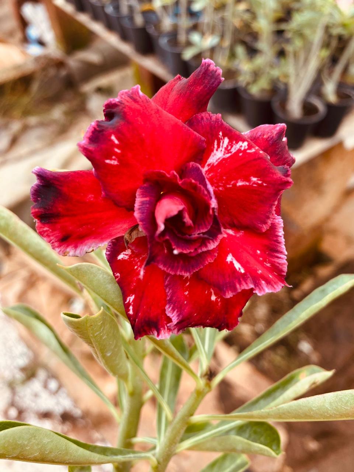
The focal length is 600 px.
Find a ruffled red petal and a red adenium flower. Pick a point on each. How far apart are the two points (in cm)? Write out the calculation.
Ruffled red petal: pixel (136, 145), depth ≈ 15.8 cm
Red adenium flower: pixel (174, 207), depth ≈ 15.5 cm
Offset in the image plane ≈ 1.9 cm
Depth offset = 15.8 - 15.5 = 0.3 cm
Straight-line distance = sqrt(offset in the image plane^2 + depth offset^2) = sqrt(1.9^2 + 0.3^2) = 1.9 cm
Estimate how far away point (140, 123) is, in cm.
15.8
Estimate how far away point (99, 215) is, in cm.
16.5
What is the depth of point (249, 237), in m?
0.169
